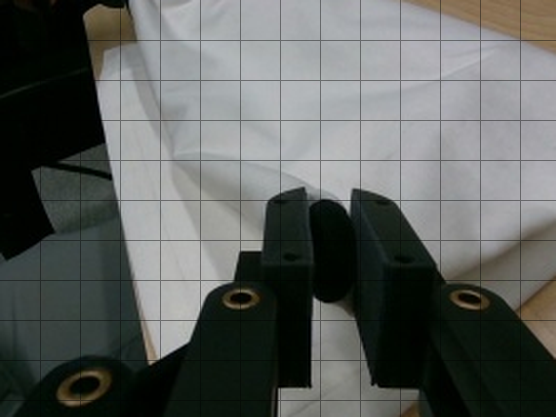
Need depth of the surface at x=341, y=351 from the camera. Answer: 12.5 cm.
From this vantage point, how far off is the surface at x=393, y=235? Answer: 8.0 cm.
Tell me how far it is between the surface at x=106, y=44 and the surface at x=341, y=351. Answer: 38.4 cm.
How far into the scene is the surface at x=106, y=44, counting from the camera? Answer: 41.0 cm.
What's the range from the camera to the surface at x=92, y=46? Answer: 41.8 cm.
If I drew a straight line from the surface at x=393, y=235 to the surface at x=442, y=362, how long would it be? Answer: 2.3 cm.
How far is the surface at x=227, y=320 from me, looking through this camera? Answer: 6.3 cm.
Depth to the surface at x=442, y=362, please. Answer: 6.6 cm.
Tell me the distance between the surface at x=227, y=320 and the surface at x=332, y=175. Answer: 10.7 cm.
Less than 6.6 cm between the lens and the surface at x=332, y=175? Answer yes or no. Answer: No.
